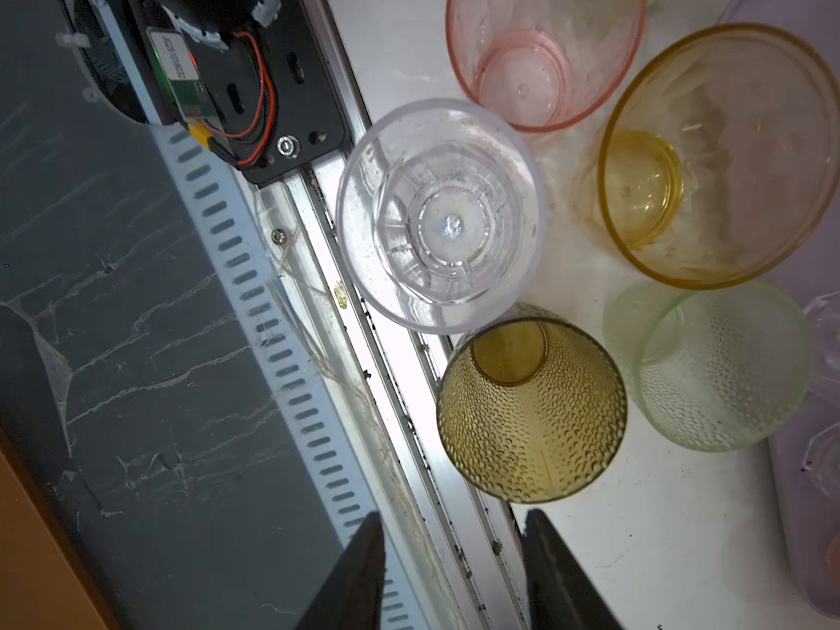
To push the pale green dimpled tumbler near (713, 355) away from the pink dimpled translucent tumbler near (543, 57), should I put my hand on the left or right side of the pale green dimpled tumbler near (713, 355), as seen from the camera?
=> left
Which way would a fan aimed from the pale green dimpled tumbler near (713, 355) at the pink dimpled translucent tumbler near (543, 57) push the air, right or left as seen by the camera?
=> left
